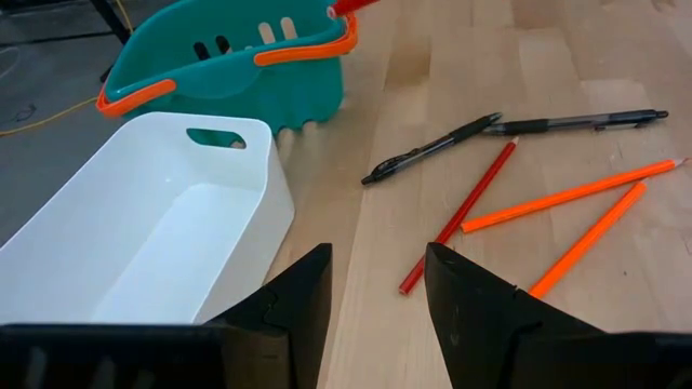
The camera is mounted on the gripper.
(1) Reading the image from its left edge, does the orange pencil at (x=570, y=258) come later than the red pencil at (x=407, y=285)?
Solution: yes
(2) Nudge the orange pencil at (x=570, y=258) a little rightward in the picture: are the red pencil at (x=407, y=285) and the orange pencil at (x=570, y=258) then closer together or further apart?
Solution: further apart
